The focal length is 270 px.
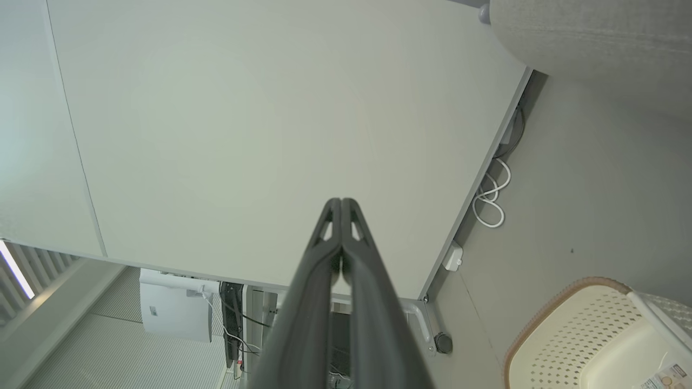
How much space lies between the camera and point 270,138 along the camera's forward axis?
71.1cm

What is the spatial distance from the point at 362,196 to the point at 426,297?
56.5 centimetres

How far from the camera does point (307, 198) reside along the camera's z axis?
80.4cm

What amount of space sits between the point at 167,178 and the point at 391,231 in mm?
699

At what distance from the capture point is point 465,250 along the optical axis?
2.951ft

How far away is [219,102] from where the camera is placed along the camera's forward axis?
66.3 cm

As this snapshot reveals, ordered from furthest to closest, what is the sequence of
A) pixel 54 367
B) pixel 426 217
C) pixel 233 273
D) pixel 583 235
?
pixel 54 367, pixel 233 273, pixel 426 217, pixel 583 235

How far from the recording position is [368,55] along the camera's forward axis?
24.14 inches

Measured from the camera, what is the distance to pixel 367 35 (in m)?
0.593

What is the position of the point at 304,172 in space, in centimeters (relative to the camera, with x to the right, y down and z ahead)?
(-11.2, -6.1, 76.1)

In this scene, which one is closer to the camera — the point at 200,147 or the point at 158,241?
the point at 200,147

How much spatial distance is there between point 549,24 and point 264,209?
2.498 ft

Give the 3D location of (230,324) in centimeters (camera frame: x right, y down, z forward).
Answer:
(-50.9, 59.0, 117.6)

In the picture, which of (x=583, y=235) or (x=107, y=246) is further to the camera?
(x=107, y=246)

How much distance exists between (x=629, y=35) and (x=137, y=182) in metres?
1.016

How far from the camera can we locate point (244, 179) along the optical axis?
0.771m

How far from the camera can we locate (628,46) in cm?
17.3

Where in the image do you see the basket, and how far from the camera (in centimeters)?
(589, 335), 40.7 centimeters
